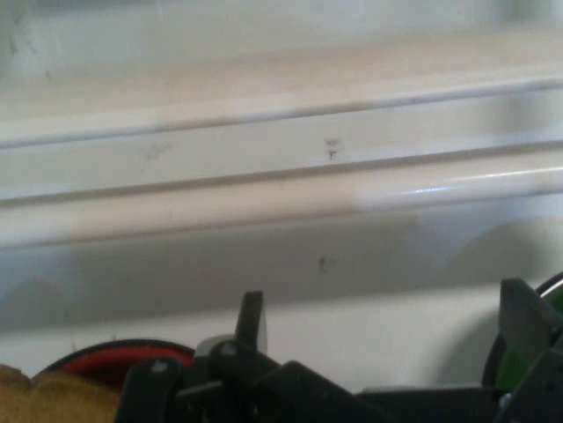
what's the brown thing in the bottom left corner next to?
It's next to a red, round item with a dark rim.
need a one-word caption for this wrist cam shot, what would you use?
Gripper
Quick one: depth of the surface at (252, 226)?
32.0 cm
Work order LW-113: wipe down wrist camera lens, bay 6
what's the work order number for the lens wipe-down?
The work order number is LW-113.
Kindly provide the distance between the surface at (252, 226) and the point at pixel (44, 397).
14.2 cm
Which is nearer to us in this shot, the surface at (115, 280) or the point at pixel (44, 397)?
The point at pixel (44, 397)
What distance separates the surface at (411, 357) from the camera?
29.7 cm
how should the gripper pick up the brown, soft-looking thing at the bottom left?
gently, with a light squeeze
